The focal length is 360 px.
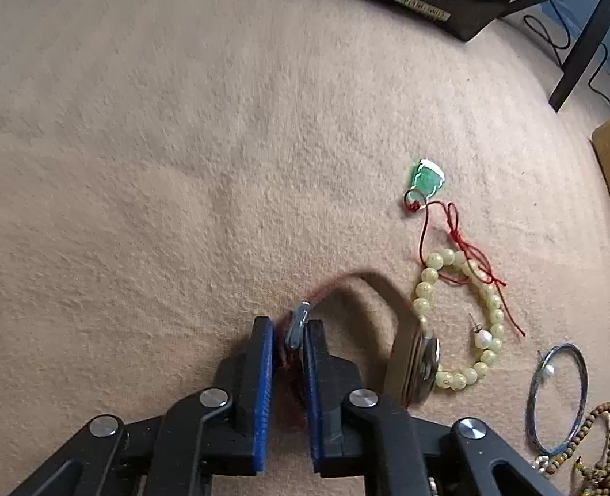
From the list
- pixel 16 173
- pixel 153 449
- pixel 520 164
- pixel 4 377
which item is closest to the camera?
pixel 153 449

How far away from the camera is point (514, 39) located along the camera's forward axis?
0.28 m

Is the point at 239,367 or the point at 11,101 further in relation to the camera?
the point at 11,101

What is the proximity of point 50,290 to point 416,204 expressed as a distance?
16.0 cm

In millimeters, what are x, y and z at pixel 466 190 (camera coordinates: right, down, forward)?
(88, -30, 177)

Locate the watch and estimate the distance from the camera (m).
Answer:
(404, 349), 0.125 m

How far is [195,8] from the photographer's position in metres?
0.16

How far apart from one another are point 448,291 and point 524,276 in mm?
60

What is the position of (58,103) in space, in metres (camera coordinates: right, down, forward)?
(-0.113, -0.067, 0.125)

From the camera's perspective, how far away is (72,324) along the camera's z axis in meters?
0.11

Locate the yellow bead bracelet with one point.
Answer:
[458,319]

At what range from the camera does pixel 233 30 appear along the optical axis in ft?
0.54

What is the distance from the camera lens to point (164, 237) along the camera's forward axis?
12.5 cm

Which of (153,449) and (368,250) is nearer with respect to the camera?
(153,449)

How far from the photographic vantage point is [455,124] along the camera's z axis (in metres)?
0.19

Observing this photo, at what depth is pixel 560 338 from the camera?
0.17 m

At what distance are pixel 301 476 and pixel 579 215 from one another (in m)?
0.26

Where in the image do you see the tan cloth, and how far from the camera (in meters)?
(83, 163), 0.122 meters

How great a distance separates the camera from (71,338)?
10.4 centimetres

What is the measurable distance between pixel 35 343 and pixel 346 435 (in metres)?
0.11

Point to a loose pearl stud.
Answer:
[481,337]
